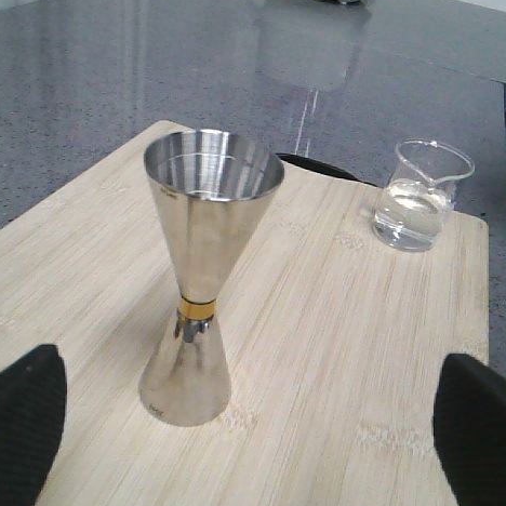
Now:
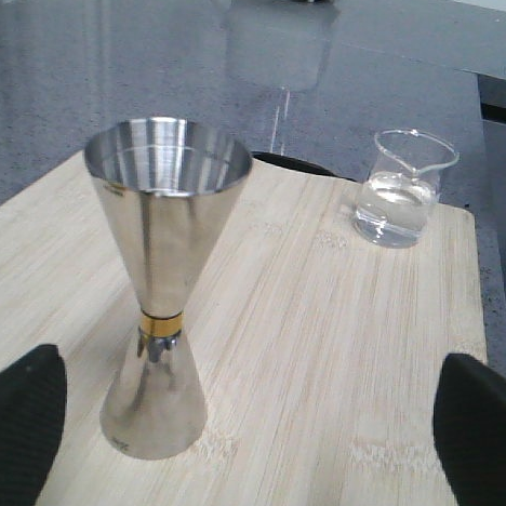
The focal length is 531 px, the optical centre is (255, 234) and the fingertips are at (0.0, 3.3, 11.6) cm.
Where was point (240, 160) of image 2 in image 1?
[274, 171]
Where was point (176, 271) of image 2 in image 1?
[213, 264]
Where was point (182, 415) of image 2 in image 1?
[210, 390]
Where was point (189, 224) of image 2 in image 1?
[228, 225]
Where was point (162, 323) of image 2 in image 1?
[198, 308]
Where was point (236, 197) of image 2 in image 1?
[268, 202]
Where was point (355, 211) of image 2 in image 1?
[374, 215]
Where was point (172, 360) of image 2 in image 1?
[204, 341]
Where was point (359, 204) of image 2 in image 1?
[378, 209]
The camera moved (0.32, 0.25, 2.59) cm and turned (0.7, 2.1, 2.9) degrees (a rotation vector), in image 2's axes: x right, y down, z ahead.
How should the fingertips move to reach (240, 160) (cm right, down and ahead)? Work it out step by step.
Same point in image 1: (274, 171)
Lens distortion: small
Without the rotation = (274, 171) rotated by (-0.7, -2.1, -2.9) degrees = (251, 177)
Disparity in y = 177 - 160 = 17 px
Pixels from centre = 177 - 234 = -57 px
Depth = (focal length * move down - pixels from centre * move ahead) / disparity = (531 * 0.25 - (-57) * 2.59) / 17 = (132.75 - (-147.63)) / 17 = 280.38 / 17 = 16.5 cm
Right of the camera = (x - centre x) * depth / focal length = (240 - 255) * 16.5 / 531 = -0.5 cm
Down from the camera = (y - centre y) * depth / focal length = (160 - 234) * 16.5 / 531 = -2.3 cm
Offset = (right, down, depth) - fingertips = (-0.5, -2.3, 16.5) - (0.0, 3.3, 11.6) = (-0.5, -5.6, 4.9) cm
Between the fingers? no
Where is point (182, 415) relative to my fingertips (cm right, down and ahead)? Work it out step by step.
Same point in image 1: (210, 390)
Lens distortion: small
Without the rotation = (210, 390) rotated by (-0.7, -2.1, -2.9) degrees = (198, 400)
Disparity in x = 198 - 182 = 16 px
Pixels from centre = 198 - 255 = -57 px
Depth = (focal length * move right - pixels from centre * move ahead) / disparity = (531 * 0.32 - (-57) * 2.59) / 16 = (169.92 - (-147.63)) / 16 = 317.55 / 16 = 19.8 cm
Right of the camera = (x - centre x) * depth / focal length = (182 - 255) * 19.8 / 531 = -2.7 cm
Down from the camera = (y - centre y) * depth / focal length = (415 - 234) * 19.8 / 531 = 6.7 cm
Offset = (right, down, depth) - fingertips = (-2.7, 6.7, 19.8) - (0.0, 3.3, 11.6) = (-2.7, 3.4, 8.2) cm
Between the fingers? no
